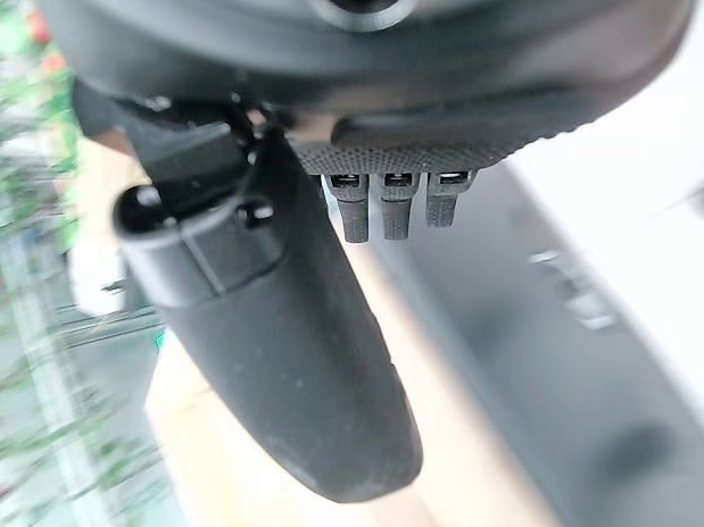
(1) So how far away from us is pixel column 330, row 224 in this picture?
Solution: about 7.2 centimeters
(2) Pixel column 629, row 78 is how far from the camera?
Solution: about 5.1 centimeters
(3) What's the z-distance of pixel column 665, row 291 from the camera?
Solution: about 45.2 centimeters
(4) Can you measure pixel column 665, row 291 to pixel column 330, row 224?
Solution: about 57.1 centimeters
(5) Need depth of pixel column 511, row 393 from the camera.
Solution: about 32.3 centimeters
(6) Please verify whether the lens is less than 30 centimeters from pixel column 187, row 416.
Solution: no
